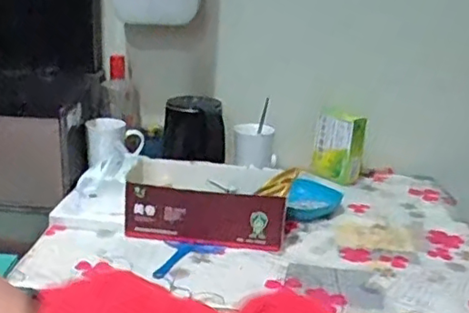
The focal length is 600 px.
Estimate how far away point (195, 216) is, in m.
0.962
